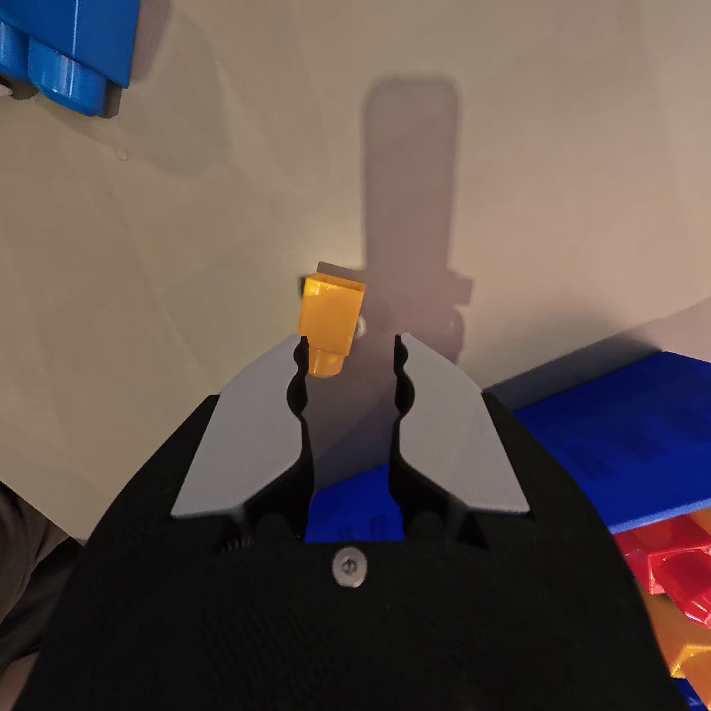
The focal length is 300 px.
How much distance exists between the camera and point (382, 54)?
149mm

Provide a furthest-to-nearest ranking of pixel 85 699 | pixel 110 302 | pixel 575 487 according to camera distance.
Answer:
1. pixel 110 302
2. pixel 575 487
3. pixel 85 699

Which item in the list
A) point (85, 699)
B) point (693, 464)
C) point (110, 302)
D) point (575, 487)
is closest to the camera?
point (85, 699)

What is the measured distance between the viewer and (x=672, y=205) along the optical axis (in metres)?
0.164

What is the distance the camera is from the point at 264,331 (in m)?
0.204

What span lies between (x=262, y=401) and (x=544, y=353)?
0.610 ft

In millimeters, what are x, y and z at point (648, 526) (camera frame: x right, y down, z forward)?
(155, 91, 161)

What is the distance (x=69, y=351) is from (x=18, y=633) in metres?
0.473

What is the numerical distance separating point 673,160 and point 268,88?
8.38 inches

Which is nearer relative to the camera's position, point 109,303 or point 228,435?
point 228,435

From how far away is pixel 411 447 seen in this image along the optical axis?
0.076 metres

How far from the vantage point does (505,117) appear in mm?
155

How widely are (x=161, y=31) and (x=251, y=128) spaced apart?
5.7 cm

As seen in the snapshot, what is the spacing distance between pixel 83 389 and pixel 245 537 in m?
0.245

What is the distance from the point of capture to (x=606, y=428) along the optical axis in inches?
6.23

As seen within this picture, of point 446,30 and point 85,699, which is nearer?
point 85,699

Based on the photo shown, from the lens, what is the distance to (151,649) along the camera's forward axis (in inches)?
1.63

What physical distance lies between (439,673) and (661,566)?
0.190 meters

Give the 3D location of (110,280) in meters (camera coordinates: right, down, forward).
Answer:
(-0.160, -0.049, 0.197)

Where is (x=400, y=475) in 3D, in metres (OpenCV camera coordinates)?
(0.011, 0.029, 0.072)

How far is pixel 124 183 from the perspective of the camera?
0.176 metres

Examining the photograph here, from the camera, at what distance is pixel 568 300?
0.185 metres

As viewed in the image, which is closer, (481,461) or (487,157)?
(481,461)
